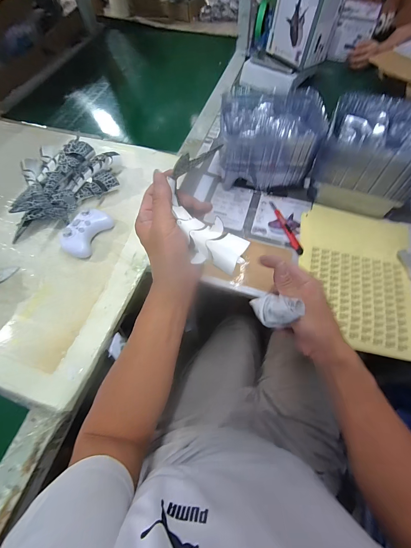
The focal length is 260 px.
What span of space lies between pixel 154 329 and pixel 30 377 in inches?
9.94

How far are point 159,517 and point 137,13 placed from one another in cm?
158.2

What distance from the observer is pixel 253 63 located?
0.808 metres

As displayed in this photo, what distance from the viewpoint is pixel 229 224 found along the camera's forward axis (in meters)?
0.573

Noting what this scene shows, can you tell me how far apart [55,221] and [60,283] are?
0.157 meters

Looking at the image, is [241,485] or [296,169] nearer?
[241,485]

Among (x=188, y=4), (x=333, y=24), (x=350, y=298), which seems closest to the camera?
(x=350, y=298)

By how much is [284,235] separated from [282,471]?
16.26 inches

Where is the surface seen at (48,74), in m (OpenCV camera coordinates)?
(-0.580, -0.736, 0.944)

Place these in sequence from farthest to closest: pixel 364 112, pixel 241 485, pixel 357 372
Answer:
pixel 364 112 → pixel 357 372 → pixel 241 485

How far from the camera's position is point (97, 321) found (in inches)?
17.94

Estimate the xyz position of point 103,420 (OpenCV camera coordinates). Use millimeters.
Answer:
(-125, 179, 313)

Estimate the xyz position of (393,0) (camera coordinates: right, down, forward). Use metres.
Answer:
(0.693, -1.009, 0.943)

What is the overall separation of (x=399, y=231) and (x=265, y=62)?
663mm

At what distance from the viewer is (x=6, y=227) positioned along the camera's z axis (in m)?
0.582

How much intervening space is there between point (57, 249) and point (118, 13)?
1.153 m

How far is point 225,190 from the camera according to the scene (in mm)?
619

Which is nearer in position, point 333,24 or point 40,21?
point 333,24

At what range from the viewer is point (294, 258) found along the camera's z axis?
52.5cm

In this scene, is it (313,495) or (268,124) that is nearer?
(313,495)

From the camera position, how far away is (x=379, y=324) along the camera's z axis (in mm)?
460

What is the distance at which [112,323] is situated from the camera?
454 millimetres

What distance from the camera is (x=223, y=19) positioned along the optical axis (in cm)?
110.0
